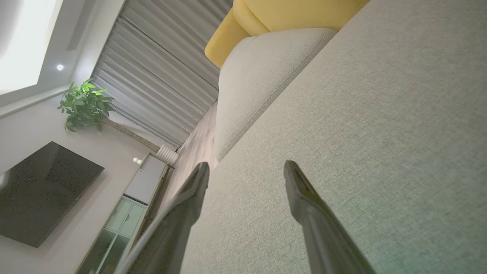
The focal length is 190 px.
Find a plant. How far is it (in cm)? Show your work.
Location: (85, 105)
Edges: (71, 131), (96, 88)
Size in the image = √((96 − 71)² + (131 − 88)²) = 50 px
Real size ≈ 76.7 cm
Distance from the camera = focal length × real size / size in the image = 190 × 76.7 / 50 = 291.5 cm
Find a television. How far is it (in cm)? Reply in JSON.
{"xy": [42, 190], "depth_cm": 191.0}
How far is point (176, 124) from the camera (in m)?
3.942
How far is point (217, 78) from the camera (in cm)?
354.4
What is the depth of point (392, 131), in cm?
15.8
